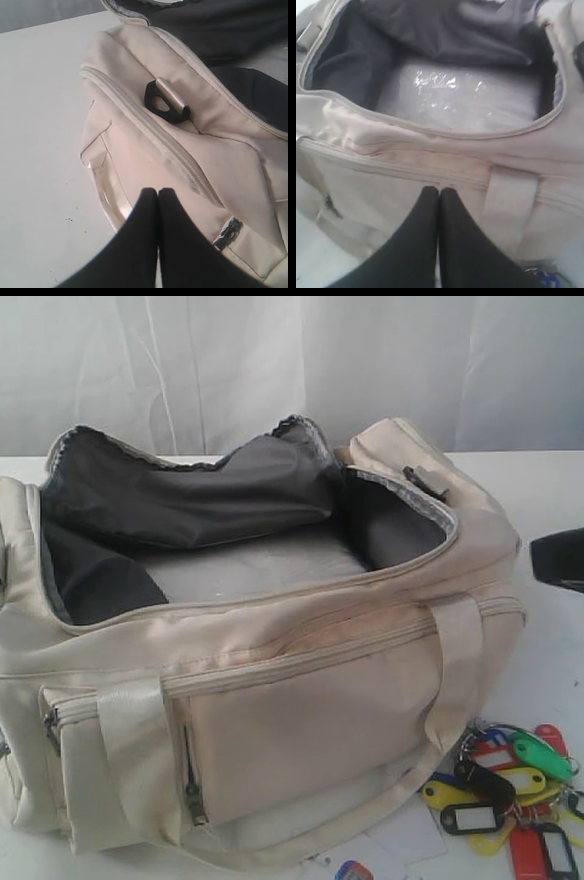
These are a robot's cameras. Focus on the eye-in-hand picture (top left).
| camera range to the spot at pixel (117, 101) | 9.4 in |
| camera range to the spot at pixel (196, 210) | 11.5 in |
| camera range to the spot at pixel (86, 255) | 13.9 in |
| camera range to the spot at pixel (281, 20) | 15.6 in |
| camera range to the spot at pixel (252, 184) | 7.6 in |
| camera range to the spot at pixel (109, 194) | 14.5 in |
